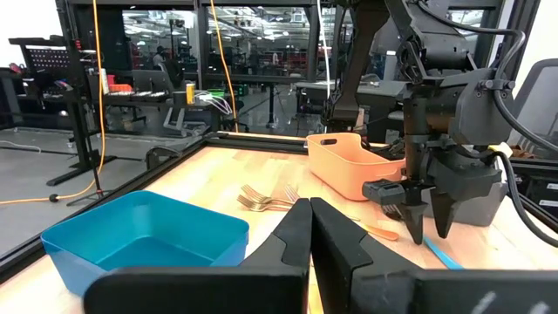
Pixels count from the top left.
<question>If the camera pans steadily, which direction, right or left, keeps the blue container at <148, 230> in view the longest?</question>
<answer>Left.</answer>
<question>If a grasp were aimed at the exact centre of this view, on which side of the blue container at <148, 230> would the gripper close, left or right?</question>
<answer>Right.</answer>
